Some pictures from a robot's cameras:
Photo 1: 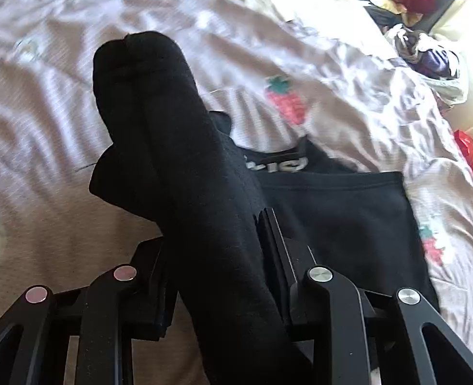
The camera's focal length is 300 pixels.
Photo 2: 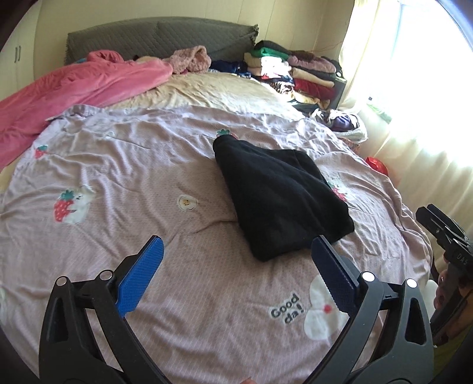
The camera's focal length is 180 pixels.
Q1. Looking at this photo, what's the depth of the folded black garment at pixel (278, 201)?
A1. 9.5 inches

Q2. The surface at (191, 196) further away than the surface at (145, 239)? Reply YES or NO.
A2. YES

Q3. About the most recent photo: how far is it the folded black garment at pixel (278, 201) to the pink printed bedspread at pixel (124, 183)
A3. 10.3 inches

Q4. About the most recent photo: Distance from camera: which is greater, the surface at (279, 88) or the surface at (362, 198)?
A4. the surface at (279, 88)

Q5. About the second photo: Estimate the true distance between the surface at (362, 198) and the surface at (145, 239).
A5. 19.0 inches

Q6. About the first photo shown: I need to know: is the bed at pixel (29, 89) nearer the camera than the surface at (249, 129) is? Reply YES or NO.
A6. YES

